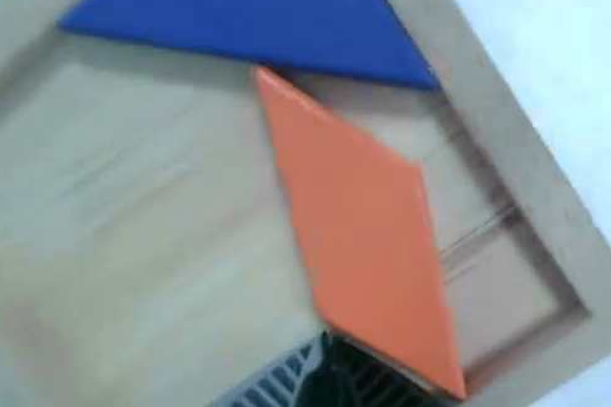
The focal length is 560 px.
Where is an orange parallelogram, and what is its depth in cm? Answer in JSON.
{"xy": [367, 261], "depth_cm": 10.9}
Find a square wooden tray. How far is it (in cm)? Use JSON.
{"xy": [538, 186], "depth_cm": 10.3}
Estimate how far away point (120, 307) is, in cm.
11.5
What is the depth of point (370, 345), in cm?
11.5
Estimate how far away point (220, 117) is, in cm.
10.4
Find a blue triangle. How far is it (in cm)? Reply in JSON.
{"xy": [242, 11], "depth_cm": 9.3}
